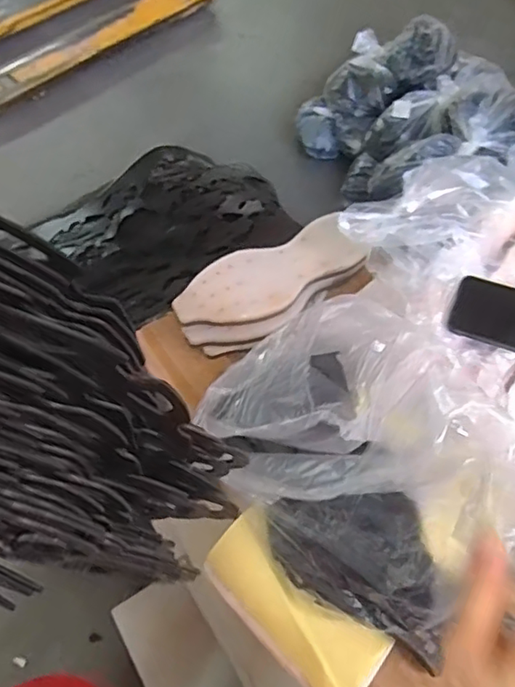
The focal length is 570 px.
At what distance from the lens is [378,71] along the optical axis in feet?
5.800

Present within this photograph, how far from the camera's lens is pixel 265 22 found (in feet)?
7.384

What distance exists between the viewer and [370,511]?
53.4cm

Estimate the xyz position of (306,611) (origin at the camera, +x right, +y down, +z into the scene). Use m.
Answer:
(0.050, 0.274, 0.583)

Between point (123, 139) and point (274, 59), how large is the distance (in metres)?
0.662

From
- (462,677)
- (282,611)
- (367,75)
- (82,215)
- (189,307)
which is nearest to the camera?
(462,677)

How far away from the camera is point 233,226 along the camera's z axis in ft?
4.337

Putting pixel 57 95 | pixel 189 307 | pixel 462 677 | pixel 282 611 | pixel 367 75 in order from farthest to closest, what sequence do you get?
pixel 57 95 > pixel 367 75 > pixel 189 307 > pixel 282 611 > pixel 462 677

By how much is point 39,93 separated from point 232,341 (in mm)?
1737

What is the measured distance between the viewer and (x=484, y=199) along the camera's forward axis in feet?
2.250

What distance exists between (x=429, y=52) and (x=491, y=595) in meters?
1.788

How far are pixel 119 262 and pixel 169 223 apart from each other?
0.474ft

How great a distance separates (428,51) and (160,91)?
0.979m

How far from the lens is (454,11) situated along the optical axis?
2.170 m

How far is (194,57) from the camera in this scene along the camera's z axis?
7.145 feet

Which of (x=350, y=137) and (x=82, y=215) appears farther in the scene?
(x=350, y=137)

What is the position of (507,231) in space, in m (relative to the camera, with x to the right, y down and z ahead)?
(0.309, -0.139, 0.707)

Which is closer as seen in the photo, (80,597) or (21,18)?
(80,597)

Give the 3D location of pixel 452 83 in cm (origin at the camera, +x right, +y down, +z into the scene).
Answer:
(55.7, -74.2, 162.6)

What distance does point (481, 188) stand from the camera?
0.688 metres

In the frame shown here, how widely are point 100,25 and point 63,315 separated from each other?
7.651 ft

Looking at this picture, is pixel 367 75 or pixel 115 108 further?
pixel 115 108

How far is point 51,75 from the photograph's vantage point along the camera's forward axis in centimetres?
200.8
